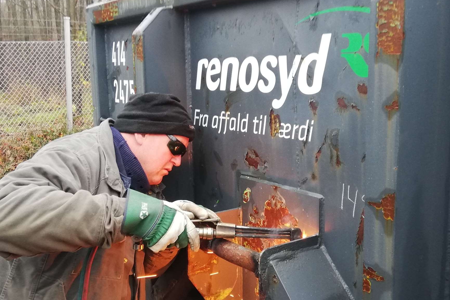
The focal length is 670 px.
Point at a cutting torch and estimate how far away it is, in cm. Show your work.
Position in the image: (236, 251)
Edge pixels: (200, 237), (298, 239)
Size in pixels = √((298 − 200)² + (239 − 237)²) = 98 px
Actual size ≈ 26.6 cm
Distance = focal length × actual size / size in pixels = 670 × 26.6 / 98 = 181.9 cm
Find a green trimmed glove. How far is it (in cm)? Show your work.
Position in the image: (158, 223)
Edge pixels: (125, 208), (199, 243)
Size in pixels = √((199 − 125)² + (243 − 208)²) = 82 px
Actual size ≈ 20.9 cm
Distance = focal length × actual size / size in pixels = 670 × 20.9 / 82 = 170.8 cm
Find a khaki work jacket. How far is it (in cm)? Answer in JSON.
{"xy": [51, 270], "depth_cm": 177.7}
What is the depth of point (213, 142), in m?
2.050
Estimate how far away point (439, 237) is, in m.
1.335
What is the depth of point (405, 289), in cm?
130.2
